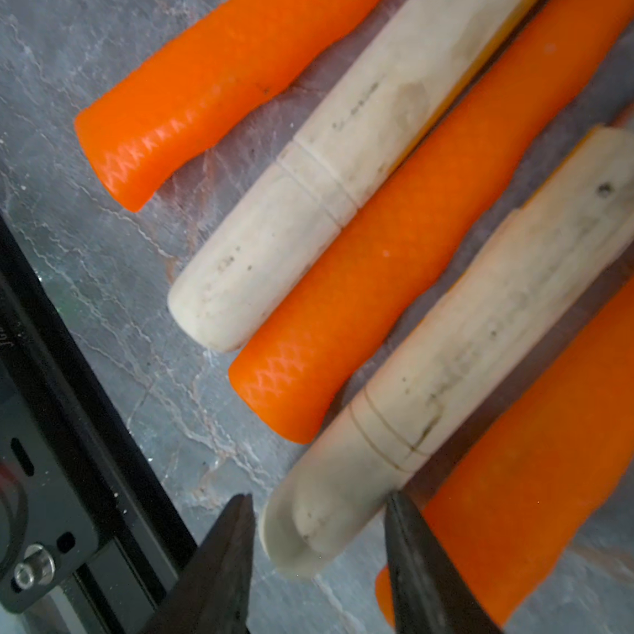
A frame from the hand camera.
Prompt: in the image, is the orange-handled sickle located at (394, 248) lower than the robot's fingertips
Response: No

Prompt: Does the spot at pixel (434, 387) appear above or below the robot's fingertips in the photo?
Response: Above

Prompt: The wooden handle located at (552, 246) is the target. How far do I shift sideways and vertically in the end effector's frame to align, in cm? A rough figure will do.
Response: Right 5 centimetres; up 6 centimetres

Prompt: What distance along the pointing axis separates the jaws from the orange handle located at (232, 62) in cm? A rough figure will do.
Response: 5 centimetres

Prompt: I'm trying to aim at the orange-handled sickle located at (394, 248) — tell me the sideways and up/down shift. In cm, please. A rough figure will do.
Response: Right 2 centimetres; up 6 centimetres

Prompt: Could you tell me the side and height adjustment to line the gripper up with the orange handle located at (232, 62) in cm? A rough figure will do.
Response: Left 3 centimetres; up 10 centimetres

